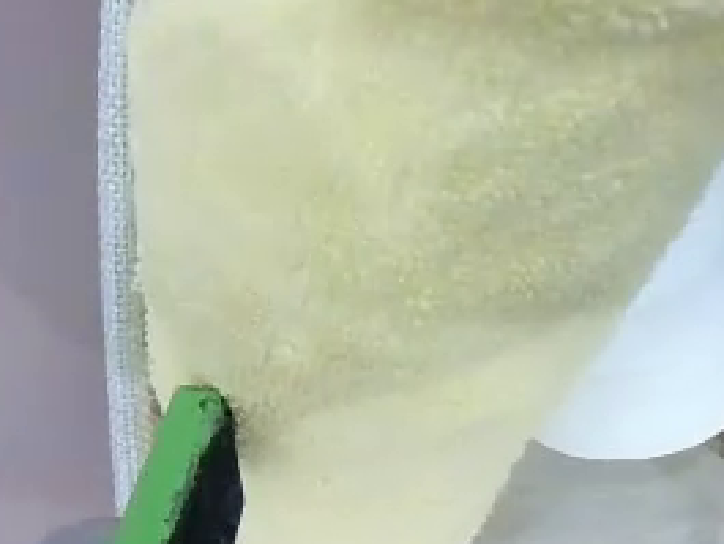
Along the camera's viewing axis, the white towel near (673, 348) is 23.2 cm out.
The distance from the camera to the spot at pixel (569, 173) is 9.7 cm.
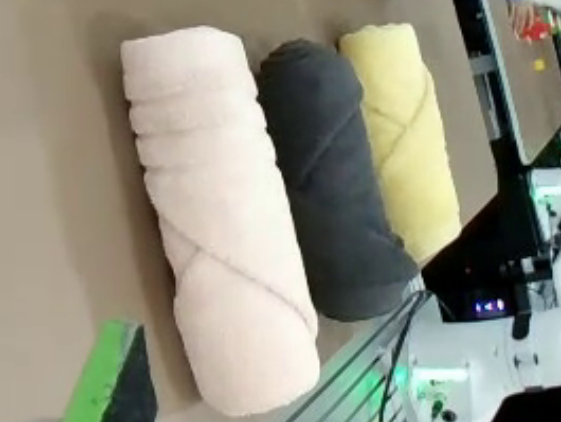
Along the camera's viewing axis, the pale pink-cream roll near (216, 247) is 40.4 cm out.
The distance from the camera to the spot at pixel (53, 151) is 38.4 cm.
